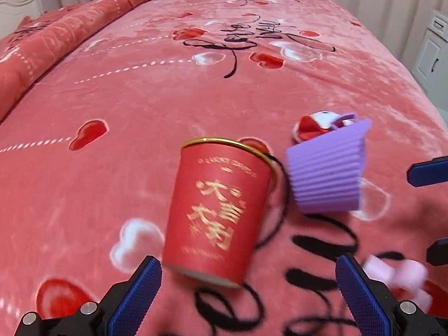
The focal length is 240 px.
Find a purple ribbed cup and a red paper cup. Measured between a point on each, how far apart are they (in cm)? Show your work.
Purple ribbed cup: at (326, 170), depth ≈ 15.4 cm
Red paper cup: at (216, 212), depth ≈ 12.9 cm
Difference across the image ≈ 7.6 cm
Depth difference = 15.4 - 12.9 = 2.5 cm
Straight-line distance = √(difference across the image² + depth difference²) = √(7.6² + 2.5²) = 8.0 cm
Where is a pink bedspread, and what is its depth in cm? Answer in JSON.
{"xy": [133, 94], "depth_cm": 29.6}
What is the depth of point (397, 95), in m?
0.32
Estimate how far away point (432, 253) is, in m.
0.09
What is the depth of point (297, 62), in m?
0.34
